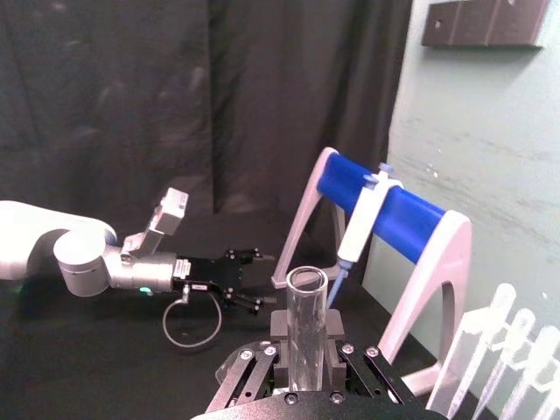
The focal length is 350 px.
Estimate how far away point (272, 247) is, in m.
0.816
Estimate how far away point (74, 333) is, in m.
0.517
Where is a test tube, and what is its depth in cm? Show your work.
Location: (306, 280)
Edge pixels: (288, 328), (325, 328)
Apparent span = 325 - 288 = 37 px
True span ~ 1.5 cm
Depth = focal length * true span / apparent span = 350 * 1.5 / 37 = 14.2 cm
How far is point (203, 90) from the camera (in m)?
0.800
